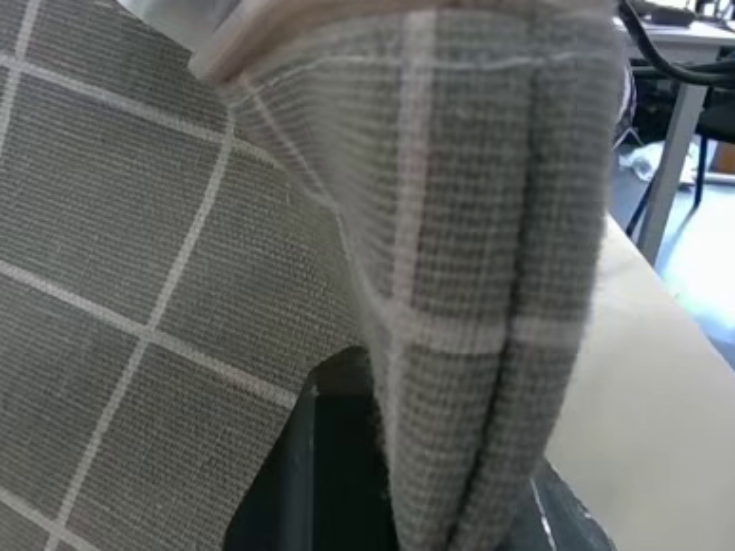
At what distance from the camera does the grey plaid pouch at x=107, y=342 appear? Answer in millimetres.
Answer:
113 mm.
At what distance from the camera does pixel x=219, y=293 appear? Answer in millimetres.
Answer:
104 mm.
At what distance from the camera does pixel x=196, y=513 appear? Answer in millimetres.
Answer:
100 mm.
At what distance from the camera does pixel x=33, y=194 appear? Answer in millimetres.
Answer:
122 mm.
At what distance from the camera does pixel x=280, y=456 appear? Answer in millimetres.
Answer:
66 mm.
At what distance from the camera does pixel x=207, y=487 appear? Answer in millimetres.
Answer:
100 mm.
